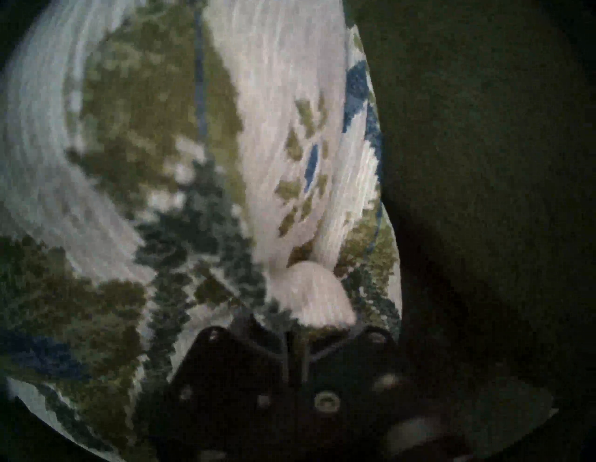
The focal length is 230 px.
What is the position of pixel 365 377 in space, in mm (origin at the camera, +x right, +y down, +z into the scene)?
(20, 43, 60)

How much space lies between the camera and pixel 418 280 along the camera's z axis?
0.139 meters

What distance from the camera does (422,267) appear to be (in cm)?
14.1

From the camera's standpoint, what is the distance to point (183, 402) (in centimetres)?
4.9

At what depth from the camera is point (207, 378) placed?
5.8 centimetres

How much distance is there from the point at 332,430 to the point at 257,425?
1.6 cm

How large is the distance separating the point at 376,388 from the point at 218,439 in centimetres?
4.1

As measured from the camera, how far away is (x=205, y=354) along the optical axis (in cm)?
6.6

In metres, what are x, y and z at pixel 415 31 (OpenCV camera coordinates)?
(0.070, -0.114, 0.107)

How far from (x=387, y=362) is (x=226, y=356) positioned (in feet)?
0.161

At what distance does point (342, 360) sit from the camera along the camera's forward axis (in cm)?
6.6

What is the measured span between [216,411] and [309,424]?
0.073 feet

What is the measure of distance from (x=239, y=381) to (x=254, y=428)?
1.7 centimetres

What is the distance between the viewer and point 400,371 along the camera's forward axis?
0.059 metres

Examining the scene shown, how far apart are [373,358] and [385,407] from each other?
0.018 meters

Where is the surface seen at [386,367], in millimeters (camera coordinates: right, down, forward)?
(27, 41, 62)

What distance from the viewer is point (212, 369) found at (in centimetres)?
6.1

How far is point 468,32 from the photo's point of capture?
0.080 metres
